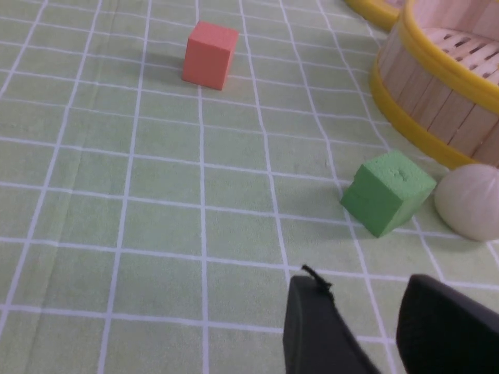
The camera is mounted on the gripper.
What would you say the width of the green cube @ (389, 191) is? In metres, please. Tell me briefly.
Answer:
Something like 0.047 m.
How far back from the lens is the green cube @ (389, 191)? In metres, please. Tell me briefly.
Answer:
Estimated at 0.280 m.
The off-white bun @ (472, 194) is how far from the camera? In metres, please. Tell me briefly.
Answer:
The off-white bun @ (472, 194) sits about 0.296 m away.
